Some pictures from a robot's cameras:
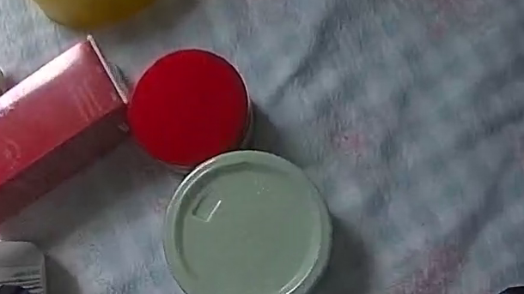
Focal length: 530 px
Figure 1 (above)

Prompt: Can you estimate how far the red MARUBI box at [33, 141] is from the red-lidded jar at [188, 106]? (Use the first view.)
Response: From the red-lidded jar at [188, 106] to the red MARUBI box at [33, 141] it is 7.3 cm.

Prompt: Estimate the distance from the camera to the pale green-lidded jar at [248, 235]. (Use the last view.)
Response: The pale green-lidded jar at [248, 235] sits 21.2 cm from the camera.

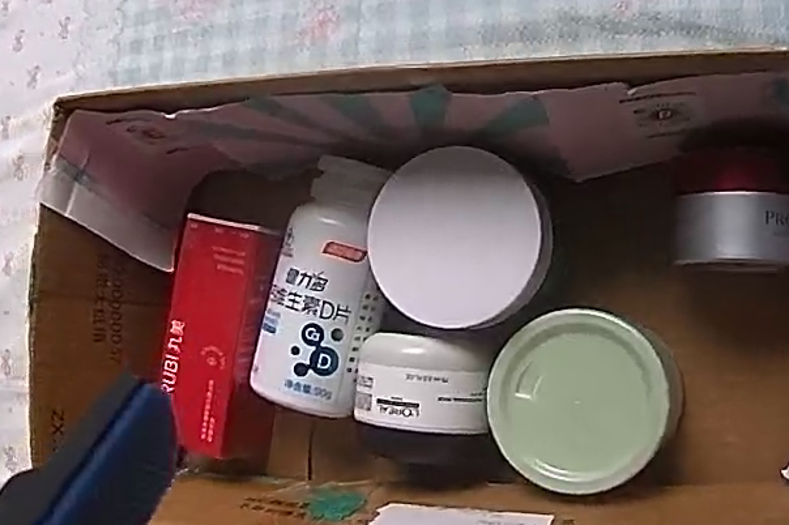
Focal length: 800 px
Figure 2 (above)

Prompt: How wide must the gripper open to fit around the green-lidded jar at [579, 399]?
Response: The green-lidded jar at [579, 399] is approximately 6.8 cm in width.

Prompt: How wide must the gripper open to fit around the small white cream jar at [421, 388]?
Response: The small white cream jar at [421, 388] measures 5.0 cm across.

